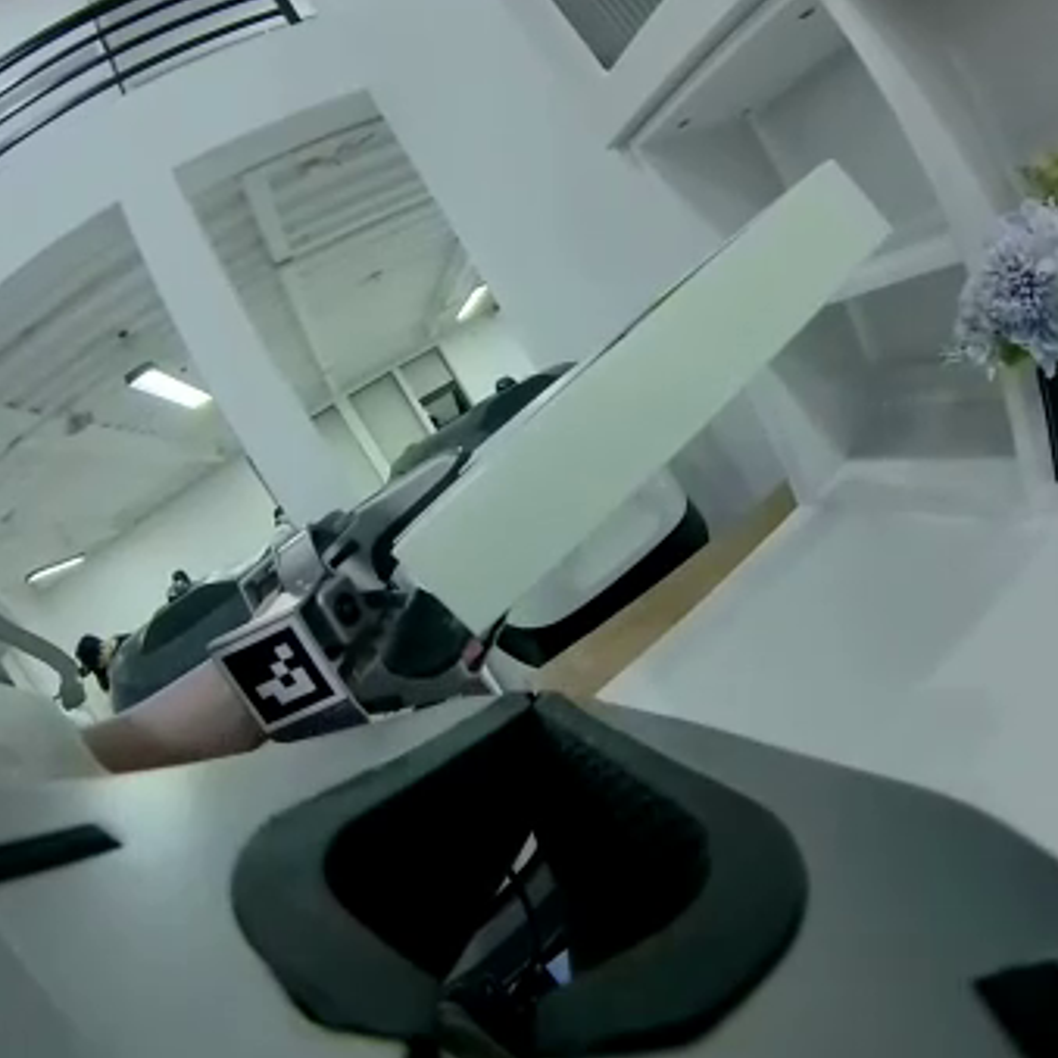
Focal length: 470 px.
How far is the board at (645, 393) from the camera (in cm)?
22.3
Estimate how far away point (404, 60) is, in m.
1.15
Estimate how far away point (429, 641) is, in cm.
24.3
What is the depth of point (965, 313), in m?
0.26
